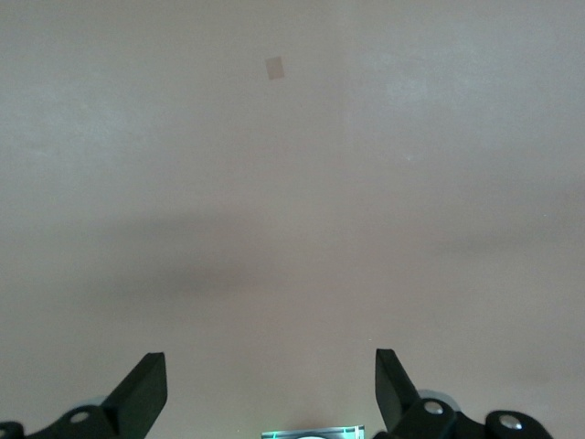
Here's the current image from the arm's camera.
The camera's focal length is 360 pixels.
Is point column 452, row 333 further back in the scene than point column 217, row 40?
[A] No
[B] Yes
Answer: B
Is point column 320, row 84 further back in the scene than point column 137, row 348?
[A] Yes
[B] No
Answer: B
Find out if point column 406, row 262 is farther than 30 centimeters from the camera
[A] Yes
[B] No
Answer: A
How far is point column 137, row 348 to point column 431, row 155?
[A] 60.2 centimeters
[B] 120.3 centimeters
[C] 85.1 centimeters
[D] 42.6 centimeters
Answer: A
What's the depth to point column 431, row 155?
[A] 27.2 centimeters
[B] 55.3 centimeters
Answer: B
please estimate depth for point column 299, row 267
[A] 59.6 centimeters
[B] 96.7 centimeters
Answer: A
